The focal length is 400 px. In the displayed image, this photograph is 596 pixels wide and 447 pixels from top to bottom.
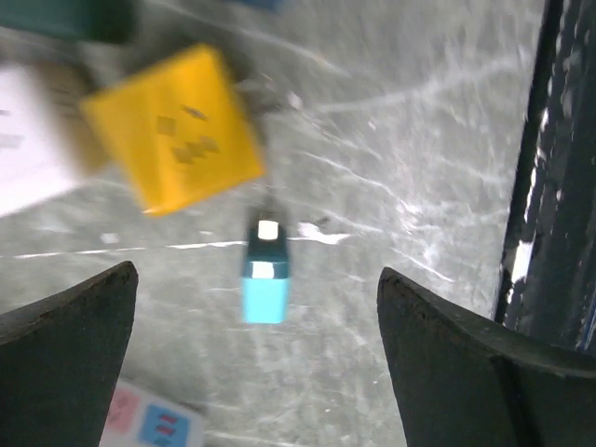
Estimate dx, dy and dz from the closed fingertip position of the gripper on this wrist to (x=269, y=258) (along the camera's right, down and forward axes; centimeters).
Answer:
(-0.1, 0.1, 8.0)

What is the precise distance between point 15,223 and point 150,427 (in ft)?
0.527

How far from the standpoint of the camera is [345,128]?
0.770 ft

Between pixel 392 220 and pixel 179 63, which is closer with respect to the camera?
pixel 179 63

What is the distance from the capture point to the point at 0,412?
7.0 centimetres

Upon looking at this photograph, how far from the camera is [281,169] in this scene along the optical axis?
0.788 feet

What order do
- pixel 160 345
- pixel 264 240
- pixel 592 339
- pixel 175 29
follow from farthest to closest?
pixel 592 339 → pixel 160 345 → pixel 264 240 → pixel 175 29

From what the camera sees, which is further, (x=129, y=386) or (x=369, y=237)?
(x=129, y=386)

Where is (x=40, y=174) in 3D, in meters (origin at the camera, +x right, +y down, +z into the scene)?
(-0.116, -0.022, 0.174)

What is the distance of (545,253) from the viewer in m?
0.275

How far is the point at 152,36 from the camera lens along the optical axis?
20.7 centimetres

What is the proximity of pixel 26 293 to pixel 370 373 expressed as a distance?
0.819 ft

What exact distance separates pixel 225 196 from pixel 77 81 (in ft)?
0.328

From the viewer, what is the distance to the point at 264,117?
0.228 meters

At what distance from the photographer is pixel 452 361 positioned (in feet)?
0.293

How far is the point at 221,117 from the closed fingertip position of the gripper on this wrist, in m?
0.069

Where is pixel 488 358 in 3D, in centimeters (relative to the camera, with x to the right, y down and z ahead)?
(3.5, 2.5, 7.5)

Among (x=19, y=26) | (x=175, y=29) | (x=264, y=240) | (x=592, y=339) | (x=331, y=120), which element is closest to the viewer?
(x=19, y=26)

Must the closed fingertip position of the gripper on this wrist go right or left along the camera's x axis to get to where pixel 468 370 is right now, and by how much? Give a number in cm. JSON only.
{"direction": "right", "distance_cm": 4.9}

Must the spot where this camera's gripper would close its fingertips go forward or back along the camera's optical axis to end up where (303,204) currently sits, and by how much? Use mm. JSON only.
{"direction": "forward", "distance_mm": 101}

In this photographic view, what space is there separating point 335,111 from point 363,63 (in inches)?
1.14

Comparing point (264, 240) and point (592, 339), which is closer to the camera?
point (264, 240)

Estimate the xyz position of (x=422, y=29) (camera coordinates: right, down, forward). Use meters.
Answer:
(0.066, -0.104, 0.218)

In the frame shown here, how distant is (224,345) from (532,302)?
0.218 metres

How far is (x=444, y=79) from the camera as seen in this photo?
229 mm

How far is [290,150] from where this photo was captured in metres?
0.237

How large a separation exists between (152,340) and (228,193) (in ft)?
0.405
